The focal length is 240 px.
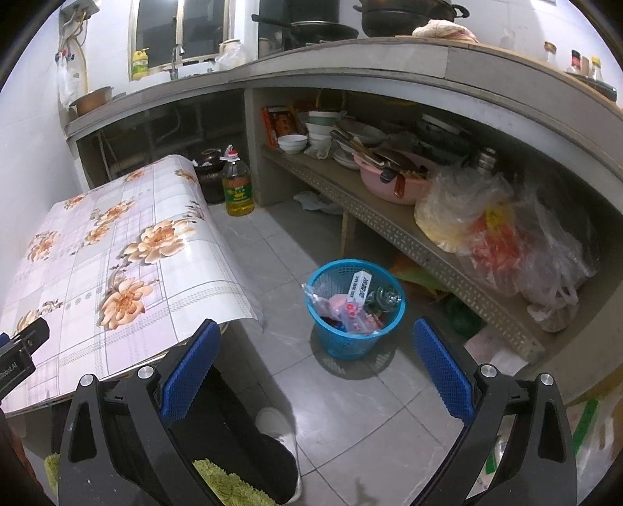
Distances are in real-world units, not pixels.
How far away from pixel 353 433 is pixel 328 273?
0.44m

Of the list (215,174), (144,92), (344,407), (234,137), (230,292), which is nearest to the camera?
(230,292)

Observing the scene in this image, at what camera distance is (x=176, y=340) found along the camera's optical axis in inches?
7.65

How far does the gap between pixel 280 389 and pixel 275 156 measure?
89.3cm

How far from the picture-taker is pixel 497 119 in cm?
22.2

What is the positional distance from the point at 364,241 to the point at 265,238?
44.5cm

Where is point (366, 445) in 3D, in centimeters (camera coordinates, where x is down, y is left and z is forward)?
(47.8, -12.1, 45.9)

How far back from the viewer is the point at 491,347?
494 millimetres

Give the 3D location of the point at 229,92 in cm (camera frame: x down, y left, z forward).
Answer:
(-101.3, 55.5, 115.1)

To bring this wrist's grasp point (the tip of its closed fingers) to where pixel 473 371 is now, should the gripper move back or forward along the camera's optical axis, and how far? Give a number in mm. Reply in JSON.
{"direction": "back", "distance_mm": 64}

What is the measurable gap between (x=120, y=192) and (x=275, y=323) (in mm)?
626

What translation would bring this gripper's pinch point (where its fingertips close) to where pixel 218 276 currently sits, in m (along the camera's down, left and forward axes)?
(-0.012, 0.121, 0.139)

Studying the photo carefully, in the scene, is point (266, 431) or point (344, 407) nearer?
point (266, 431)

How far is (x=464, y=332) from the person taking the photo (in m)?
0.67

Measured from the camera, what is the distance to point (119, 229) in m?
0.34

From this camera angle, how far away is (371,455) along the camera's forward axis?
1.433 feet

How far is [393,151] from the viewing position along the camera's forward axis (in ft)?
2.04

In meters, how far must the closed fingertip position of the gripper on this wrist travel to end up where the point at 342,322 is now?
0.47

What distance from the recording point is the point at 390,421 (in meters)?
0.51

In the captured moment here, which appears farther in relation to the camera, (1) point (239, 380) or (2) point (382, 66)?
(1) point (239, 380)

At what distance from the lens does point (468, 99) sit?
0.24 metres

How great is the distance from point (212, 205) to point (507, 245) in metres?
1.38

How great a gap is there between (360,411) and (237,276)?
500mm

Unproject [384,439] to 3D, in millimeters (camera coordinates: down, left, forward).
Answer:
(471, -167, 469)

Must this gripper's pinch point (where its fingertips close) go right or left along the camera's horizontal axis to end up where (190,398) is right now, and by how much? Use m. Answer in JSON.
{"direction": "left", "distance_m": 0.051}

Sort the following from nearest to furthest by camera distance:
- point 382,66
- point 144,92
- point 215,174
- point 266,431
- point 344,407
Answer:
1. point 382,66
2. point 266,431
3. point 344,407
4. point 144,92
5. point 215,174

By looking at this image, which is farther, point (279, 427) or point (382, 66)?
point (279, 427)
